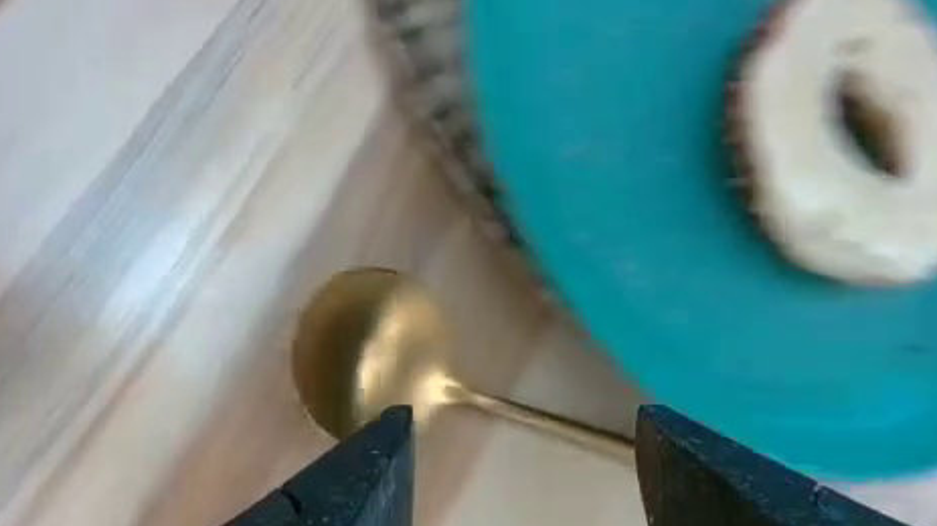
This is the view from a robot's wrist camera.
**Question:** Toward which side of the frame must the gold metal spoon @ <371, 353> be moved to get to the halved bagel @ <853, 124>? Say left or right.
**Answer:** right

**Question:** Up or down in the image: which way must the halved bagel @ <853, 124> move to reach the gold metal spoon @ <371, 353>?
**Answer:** down

